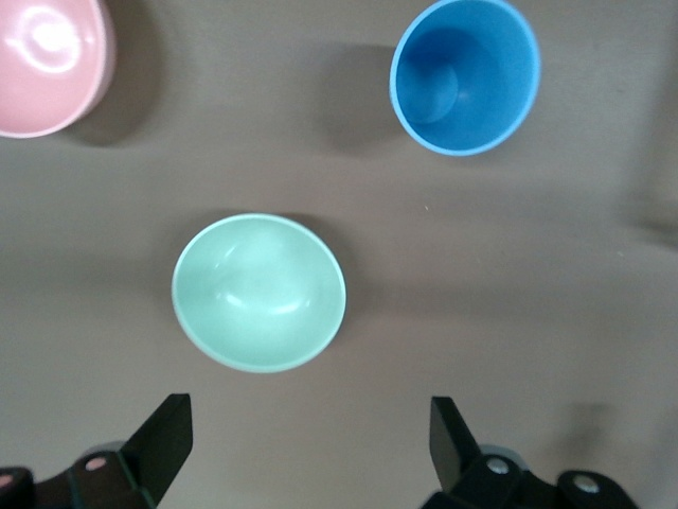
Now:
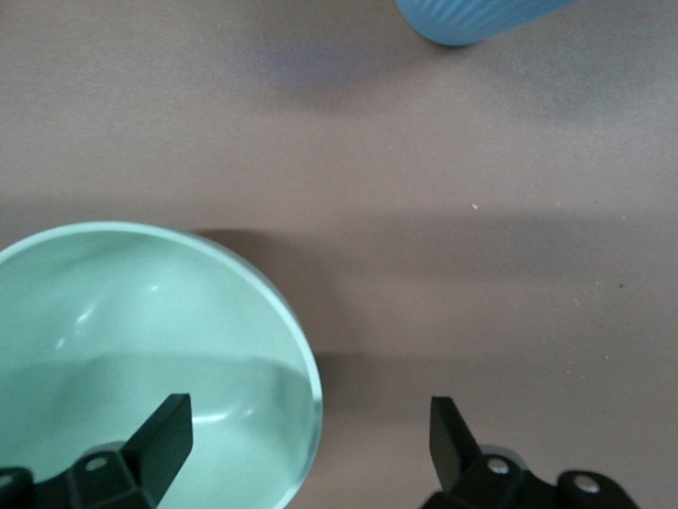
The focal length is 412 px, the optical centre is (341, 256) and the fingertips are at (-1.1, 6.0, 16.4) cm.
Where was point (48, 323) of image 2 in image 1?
[213, 257]
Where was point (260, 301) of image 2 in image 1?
[316, 248]
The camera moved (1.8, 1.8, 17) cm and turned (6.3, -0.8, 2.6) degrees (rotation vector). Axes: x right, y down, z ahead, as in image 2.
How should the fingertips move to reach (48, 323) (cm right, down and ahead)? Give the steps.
Same point in image 1: (213, 257)
Lens distortion: small
With the camera's turn undone = (213, 257) rotated by (-6.3, 0.8, -2.6) degrees = (220, 308)
Parallax in x = 220 − 48 = 172 px
Pixels from centre = 220 − 341 = -121 px
Depth = (focal length × move right − pixels from centre × move ahead) / parallax = (412 × 1.8 − (-121) × 17) / 172 = (741.6 − (-2057)) / 172 = 2798.6 / 172 = 16.3 cm
Right of the camera ≈ -11.8 cm
Down from the camera ≈ 2.7 cm
Offset = (right, down, depth) − fingertips = (-11.8, 2.7, 16.3) − (-1.1, 6.0, 16.4) = (-10.7, -3.3, -0.1) cm
Is that point where the fingertips would close? no
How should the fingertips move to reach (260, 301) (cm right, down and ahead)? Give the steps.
Same point in image 1: (316, 248)
Lens distortion: small
With the camera's turn undone = (316, 248) rotated by (-6.3, 0.8, -2.6) degrees = (322, 294)
Parallax in x = 322 − 260 = 62 px
Pixels from centre = 322 − 341 = -19 px
Depth = (focal length × move right − pixels from centre × move ahead) / parallax = (412 × 1.8 − (-19) × 17) / 62 = (741.6 − (-323)) / 62 = 1064.6 / 62 = 17.2 cm
Right of the camera = (x − centre x) × depth / focal length = (260 − 341) × 17.2 / 412 = -3.4 cm
Down from the camera = (y − centre y) × depth / focal length = (301 − 256) × 17.2 / 412 = 1.9 cm
Offset = (right, down, depth) − fingertips = (-3.4, 1.9, 17.2) − (-1.1, 6.0, 16.4) = (-2.3, -4.1, 0.8) cm
Is that point where the fingertips would close? no
